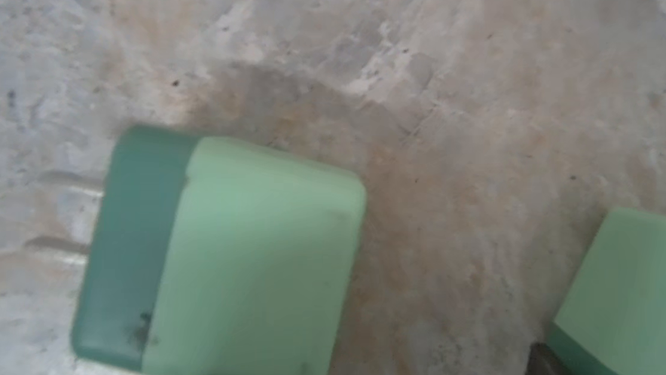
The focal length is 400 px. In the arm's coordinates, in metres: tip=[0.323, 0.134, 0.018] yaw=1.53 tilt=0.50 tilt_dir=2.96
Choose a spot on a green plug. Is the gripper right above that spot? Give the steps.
Green plug: at (226, 237)
Where the gripper would land: (380, 355)
Error right in the image ≈ -0.029 m
Error up in the image ≈ 0.034 m
Image right, in the arm's axes = (cos(yaw), sin(yaw)) = (cos(1.53), sin(1.53)) = (0.041, 0.999)
Image up, in the arm's axes = (-sin(yaw), cos(yaw)) = (-0.999, 0.041)
Move = error right × image right + error up × image up = -0.029 × (0.041, 0.999) + 0.034 × (-0.999, 0.041) = (-0.035, -0.028) m
Target = tip + move = (0.323, 0.134) + (-0.035, -0.028) = (0.288, 0.106) m
Distance to move = √((-0.035)² + (-0.028)²) = 0.045 m
Lined up (within 0.02 m)? 0.045 ≥ 0.02, so no
